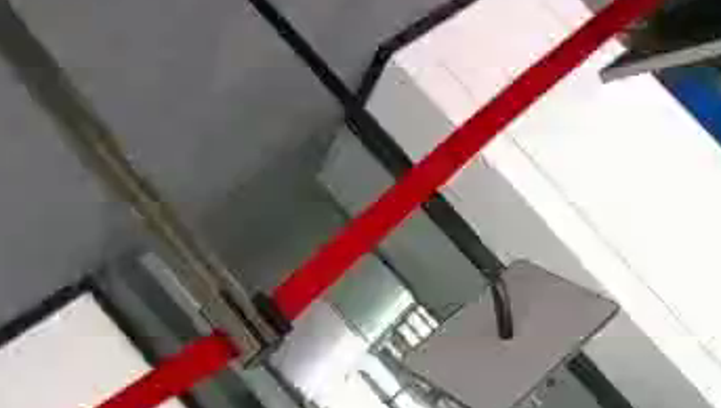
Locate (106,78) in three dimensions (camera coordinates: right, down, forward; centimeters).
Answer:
(-62.1, -30.3, 226.8)

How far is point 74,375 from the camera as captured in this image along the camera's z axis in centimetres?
277.5

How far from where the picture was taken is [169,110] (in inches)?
103.67

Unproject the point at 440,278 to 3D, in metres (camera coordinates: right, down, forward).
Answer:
(0.353, 0.332, 3.985)

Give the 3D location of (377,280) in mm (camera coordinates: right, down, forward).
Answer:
(78, 349, 4075)

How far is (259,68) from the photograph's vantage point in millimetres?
2843

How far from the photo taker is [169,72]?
8.116 ft

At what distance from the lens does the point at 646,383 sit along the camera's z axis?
10.851 ft

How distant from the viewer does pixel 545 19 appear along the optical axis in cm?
372.0

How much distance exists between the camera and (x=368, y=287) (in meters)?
4.052

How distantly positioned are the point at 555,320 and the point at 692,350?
77.14 inches

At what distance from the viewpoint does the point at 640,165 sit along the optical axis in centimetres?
344.7

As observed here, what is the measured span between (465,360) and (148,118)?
1.426m

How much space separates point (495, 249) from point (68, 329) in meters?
1.632

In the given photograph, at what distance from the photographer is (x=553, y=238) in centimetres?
329.0
